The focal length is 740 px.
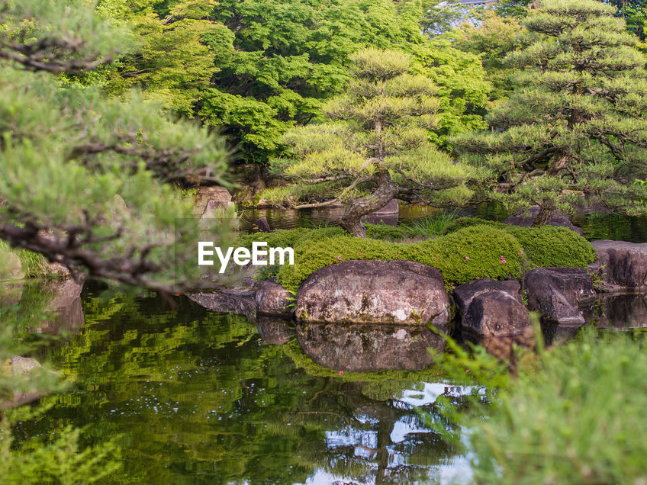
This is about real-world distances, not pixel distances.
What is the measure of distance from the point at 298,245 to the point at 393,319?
7.46 ft

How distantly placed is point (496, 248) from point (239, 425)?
6540 millimetres

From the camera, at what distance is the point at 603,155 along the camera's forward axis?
1392cm

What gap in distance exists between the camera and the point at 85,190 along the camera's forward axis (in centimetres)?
276

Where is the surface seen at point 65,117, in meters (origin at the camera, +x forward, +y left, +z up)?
(3.24, 1.14, 0.55)

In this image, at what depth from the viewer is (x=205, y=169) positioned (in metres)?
3.34

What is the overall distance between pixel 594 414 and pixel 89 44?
2.60m

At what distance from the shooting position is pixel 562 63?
1389 centimetres

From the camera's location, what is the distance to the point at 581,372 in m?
2.39

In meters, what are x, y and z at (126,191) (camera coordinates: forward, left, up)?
(2.91, 0.78, 0.20)

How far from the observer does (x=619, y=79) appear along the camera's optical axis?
13399 millimetres

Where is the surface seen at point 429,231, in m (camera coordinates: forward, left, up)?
(13.85, -1.99, 0.21)

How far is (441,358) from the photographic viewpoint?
3981mm

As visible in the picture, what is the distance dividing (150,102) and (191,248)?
2.79 ft

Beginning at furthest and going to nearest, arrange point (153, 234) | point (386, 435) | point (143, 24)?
point (143, 24)
point (386, 435)
point (153, 234)

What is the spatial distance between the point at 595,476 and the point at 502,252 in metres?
10.4

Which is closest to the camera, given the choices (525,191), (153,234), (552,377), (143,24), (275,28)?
(552,377)

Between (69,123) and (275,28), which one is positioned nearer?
(69,123)

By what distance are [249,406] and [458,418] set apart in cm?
423

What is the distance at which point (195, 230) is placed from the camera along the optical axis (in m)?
2.99

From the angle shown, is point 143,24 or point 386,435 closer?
point 386,435

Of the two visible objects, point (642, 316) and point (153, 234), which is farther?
point (642, 316)

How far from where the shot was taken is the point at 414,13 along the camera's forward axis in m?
29.7
